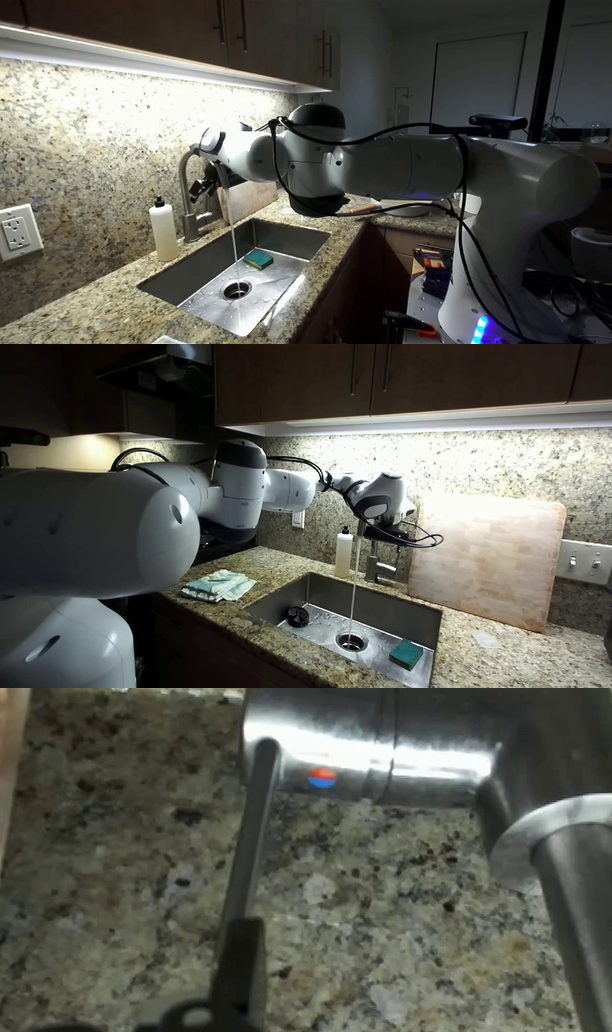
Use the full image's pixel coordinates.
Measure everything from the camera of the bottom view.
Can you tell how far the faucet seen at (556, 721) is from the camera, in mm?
206 millimeters
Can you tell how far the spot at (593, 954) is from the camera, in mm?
182 millimeters
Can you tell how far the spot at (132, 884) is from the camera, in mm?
241 millimeters
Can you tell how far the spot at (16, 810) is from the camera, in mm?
252 millimeters
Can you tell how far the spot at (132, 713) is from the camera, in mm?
279 millimeters
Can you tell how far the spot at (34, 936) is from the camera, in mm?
228 millimeters
